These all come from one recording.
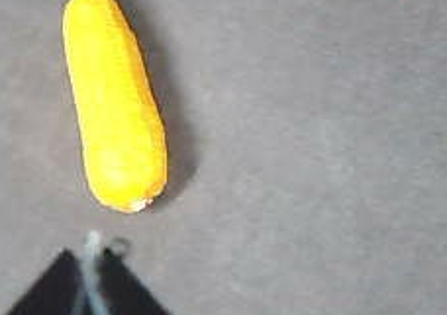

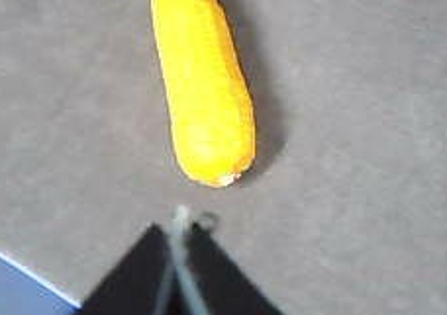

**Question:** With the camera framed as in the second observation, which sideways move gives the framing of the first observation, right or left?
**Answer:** right

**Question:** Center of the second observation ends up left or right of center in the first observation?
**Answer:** left

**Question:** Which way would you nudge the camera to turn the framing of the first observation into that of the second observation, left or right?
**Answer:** left

